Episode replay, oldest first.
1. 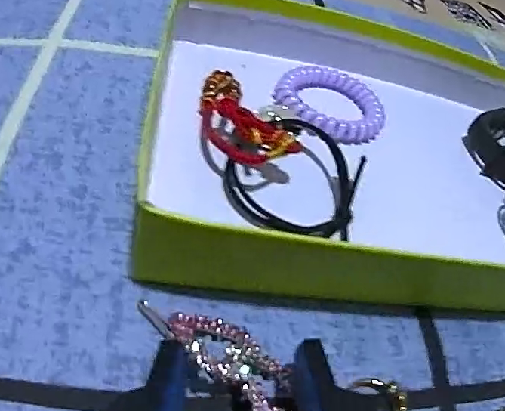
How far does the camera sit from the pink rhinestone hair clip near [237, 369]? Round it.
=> 12 centimeters.
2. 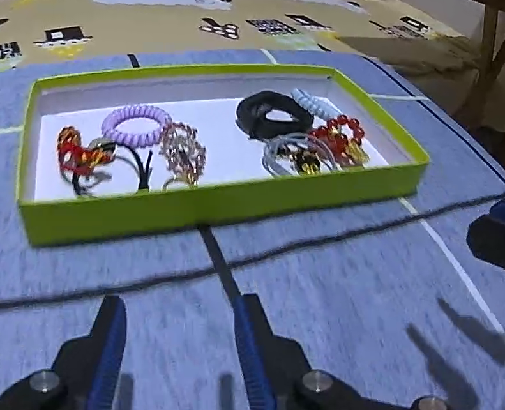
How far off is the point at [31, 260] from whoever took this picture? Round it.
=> 18 centimeters.
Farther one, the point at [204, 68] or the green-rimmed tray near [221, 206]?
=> The point at [204, 68].
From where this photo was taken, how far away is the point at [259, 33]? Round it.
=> 71 centimeters.
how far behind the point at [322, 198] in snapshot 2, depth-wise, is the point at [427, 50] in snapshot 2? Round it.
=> 57 centimeters.
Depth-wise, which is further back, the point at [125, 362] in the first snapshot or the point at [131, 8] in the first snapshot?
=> The point at [131, 8] in the first snapshot.
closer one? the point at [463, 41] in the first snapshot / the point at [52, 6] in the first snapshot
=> The point at [52, 6] in the first snapshot.
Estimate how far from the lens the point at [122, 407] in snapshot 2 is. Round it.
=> 14 centimeters.
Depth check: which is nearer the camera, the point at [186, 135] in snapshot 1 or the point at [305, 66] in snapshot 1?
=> The point at [186, 135] in snapshot 1.
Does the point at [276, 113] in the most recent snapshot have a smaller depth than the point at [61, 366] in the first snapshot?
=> No.
